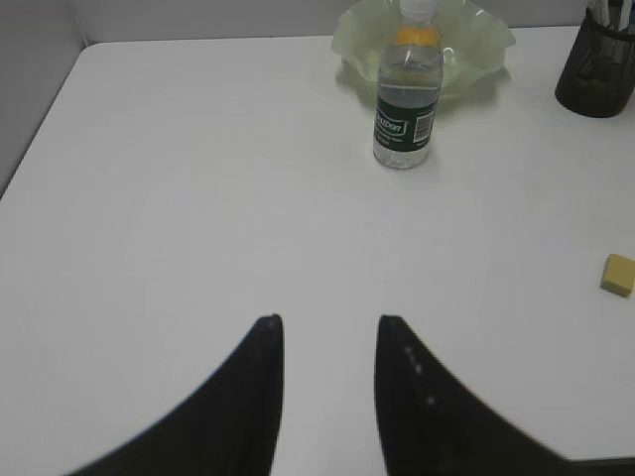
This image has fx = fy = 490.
Input: What is the depth value of the spot at pixel (460, 344) in millimetres? Tell me briefly.
Output: From the lens, the spot at pixel (460, 344) is about 372 mm away.
Input: So how far away from us is the spot at pixel (316, 380) in this picture in millimetres? Tell me briefly.
Output: The camera sees the spot at pixel (316, 380) at a depth of 354 mm.
Input: How far is the spot at pixel (484, 124) from where the picture was taken in millimetres? Tell me briefly.
Output: The distance from the camera to the spot at pixel (484, 124) is 554 mm.
